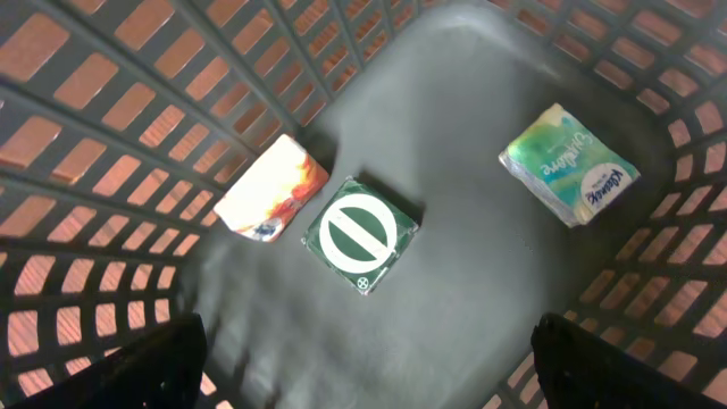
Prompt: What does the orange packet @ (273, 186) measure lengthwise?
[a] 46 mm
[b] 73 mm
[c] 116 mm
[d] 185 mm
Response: [b] 73 mm

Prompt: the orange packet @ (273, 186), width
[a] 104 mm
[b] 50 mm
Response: [b] 50 mm

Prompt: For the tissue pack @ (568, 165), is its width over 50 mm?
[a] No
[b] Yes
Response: [b] Yes

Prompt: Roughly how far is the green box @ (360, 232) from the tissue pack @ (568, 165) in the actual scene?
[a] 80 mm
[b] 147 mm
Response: [b] 147 mm

